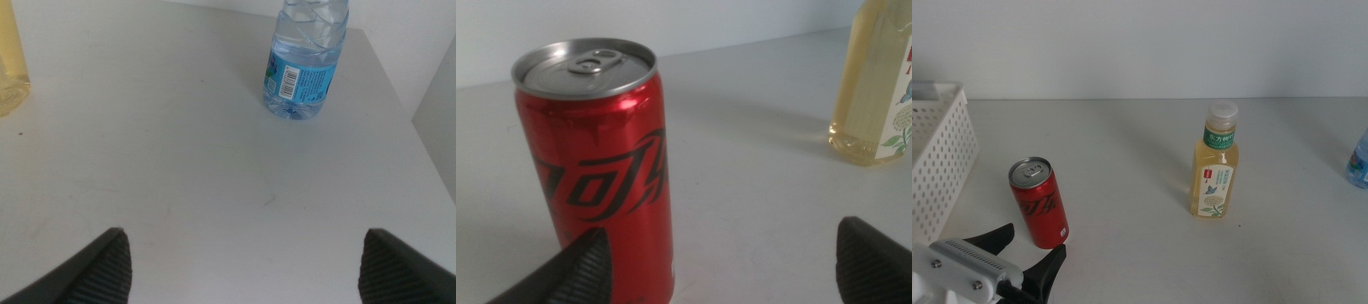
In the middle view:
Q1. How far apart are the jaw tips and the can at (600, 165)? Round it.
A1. 5cm

